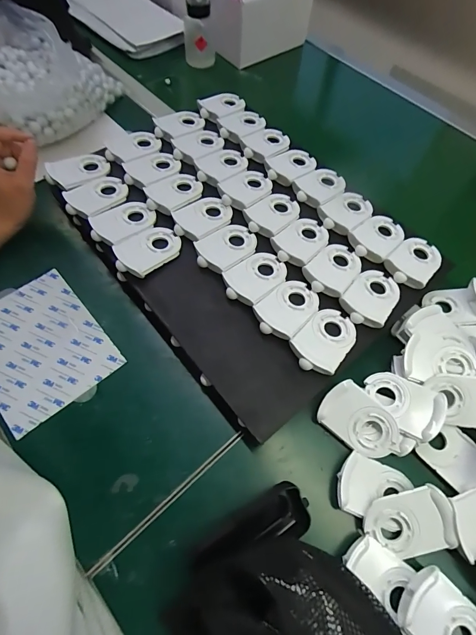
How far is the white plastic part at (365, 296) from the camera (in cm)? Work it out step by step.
Edge pixels: (383, 273), (352, 321)
Physical span ~ 7.0 cm
Span in pixels = sqrt((383 - 352)**2 + (321 - 273)**2) = 57 px
Focal length ~ 340 px
Depth = focal length * physical span / span in pixels = 340 * 7.0 / 57 = 41.8 cm
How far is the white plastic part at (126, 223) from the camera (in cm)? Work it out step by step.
Edge pixels: (91, 237), (154, 211)
Physical span ~ 8.9 cm
Span in pixels = sqrt((154 - 91)**2 + (237 - 211)**2) = 68 px
Depth = focal length * physical span / span in pixels = 340 * 8.9 / 68 = 44.5 cm
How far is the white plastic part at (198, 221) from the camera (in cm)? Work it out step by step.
Edge pixels: (174, 232), (229, 206)
Physical span ~ 8.2 cm
Span in pixels = sqrt((229 - 174)**2 + (232 - 206)**2) = 61 px
Depth = focal length * physical span / span in pixels = 340 * 8.2 / 61 = 45.7 cm
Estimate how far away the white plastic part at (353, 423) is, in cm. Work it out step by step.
Edge pixels: (327, 393), (397, 449)
Physical span ~ 9.8 cm
Span in pixels = sqrt((397 - 327)**2 + (449 - 393)**2) = 90 px
Depth = focal length * physical span / span in pixels = 340 * 9.8 / 90 = 37.0 cm
